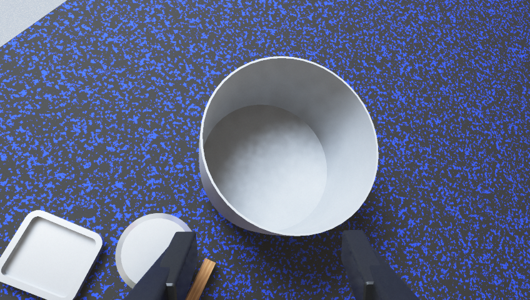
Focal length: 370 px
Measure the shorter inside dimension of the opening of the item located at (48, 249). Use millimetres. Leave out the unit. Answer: 55
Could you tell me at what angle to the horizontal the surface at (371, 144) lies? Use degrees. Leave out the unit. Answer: 88
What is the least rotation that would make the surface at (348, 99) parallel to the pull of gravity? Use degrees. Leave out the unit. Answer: 2
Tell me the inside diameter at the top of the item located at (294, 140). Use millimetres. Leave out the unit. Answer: 160
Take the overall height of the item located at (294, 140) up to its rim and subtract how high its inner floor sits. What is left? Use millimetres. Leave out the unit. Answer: 99
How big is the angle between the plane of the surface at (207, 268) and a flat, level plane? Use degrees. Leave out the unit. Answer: 0
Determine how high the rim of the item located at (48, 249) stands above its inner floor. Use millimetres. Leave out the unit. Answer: 8
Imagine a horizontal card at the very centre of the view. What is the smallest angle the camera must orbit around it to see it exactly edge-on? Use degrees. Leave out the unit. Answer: 69
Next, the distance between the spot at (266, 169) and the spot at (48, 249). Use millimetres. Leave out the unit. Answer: 227
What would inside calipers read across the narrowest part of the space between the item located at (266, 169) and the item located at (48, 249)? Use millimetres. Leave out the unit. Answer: 107
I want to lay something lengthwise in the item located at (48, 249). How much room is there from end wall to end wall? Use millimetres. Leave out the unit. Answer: 61
